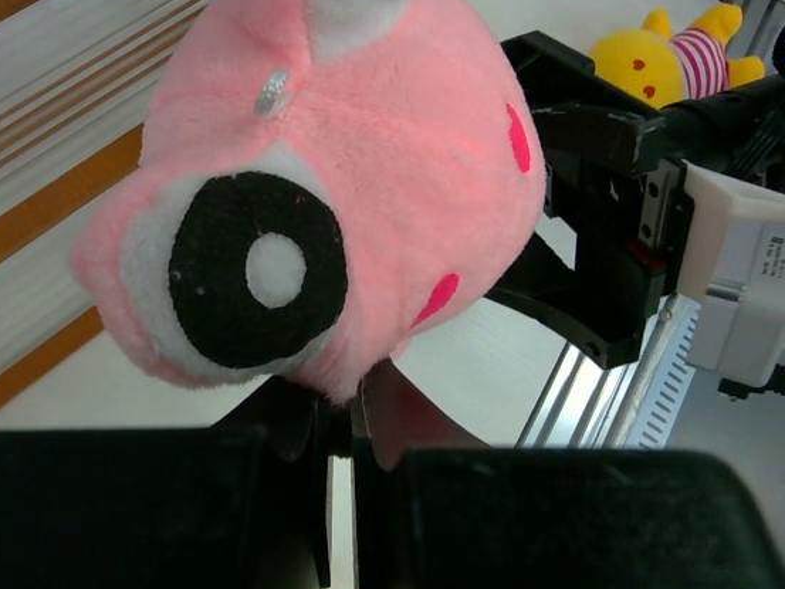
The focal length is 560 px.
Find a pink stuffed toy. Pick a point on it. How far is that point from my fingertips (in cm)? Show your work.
Where the fingertips would meet: at (341, 333), depth ~ 14.9 cm
Pink stuffed toy: at (338, 182), depth ~ 8.8 cm
Forward = object depth - fingertip depth = 8.8 - 14.9 = -6.1 cm
Right of the fingertips ~ -0.1 cm
Down from the fingertips ~ -3.2 cm
Distance = sqrt(forward**2 + right**2 + down**2) = sqrt((-6.1)**2 + (-0.1)**2 + (-3.2)**2) = 6.9 cm
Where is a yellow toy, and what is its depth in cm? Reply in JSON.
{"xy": [660, 68], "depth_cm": 50.9}
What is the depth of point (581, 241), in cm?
26.8
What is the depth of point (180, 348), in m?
0.07
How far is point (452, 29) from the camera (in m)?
0.10
